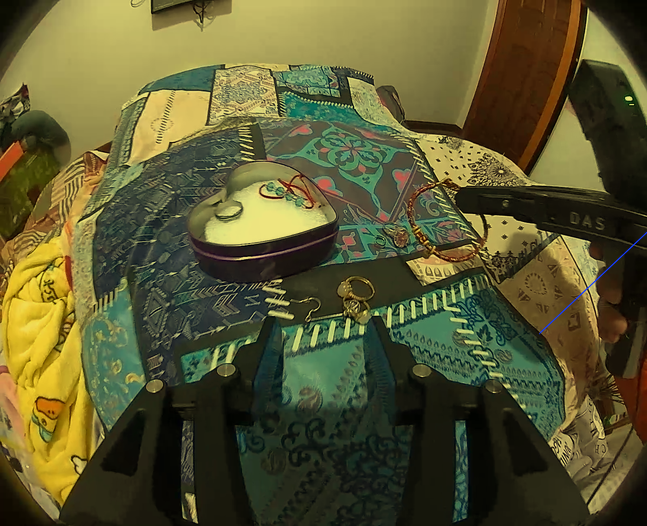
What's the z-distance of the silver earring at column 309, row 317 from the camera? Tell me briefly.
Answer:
Looks like 0.143 m.
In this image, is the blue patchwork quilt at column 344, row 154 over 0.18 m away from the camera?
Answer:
yes
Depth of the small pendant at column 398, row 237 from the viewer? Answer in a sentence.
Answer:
Its depth is about 0.209 m.
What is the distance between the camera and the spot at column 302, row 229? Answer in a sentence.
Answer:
That's 0.167 m.
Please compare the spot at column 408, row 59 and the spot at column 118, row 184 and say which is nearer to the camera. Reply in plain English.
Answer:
The spot at column 118, row 184, by the look of it.
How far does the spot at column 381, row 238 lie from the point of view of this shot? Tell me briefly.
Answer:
About 0.202 m from the camera.
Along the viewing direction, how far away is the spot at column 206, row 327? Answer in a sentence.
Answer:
Its depth is about 0.133 m.
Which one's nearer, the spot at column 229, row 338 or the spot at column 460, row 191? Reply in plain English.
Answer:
The spot at column 229, row 338, by the look of it.
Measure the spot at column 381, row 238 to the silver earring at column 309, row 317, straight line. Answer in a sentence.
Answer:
They're about 0.097 m apart.
